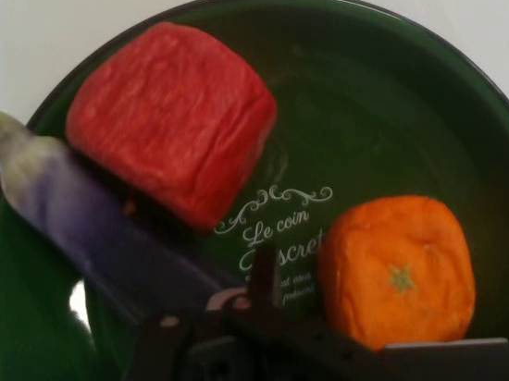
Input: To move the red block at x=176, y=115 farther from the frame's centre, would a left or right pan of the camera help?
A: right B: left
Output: A
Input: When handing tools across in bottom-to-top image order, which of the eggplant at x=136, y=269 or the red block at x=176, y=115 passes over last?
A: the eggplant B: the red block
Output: B
